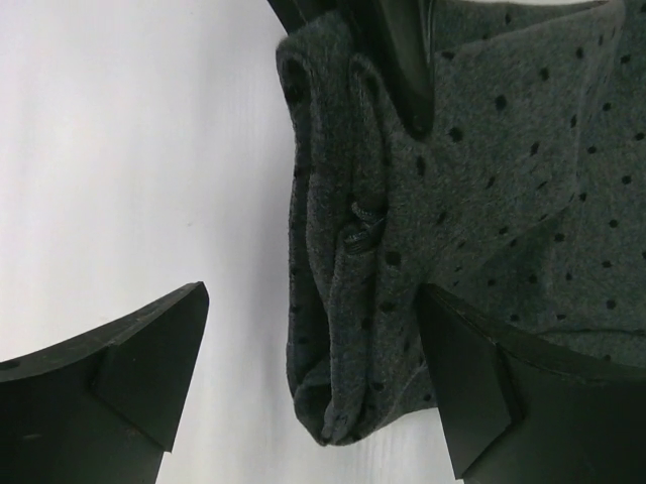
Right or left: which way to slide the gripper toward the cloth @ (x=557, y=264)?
The answer is right.
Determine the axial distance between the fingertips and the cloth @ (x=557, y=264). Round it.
About 3 cm, forward only.
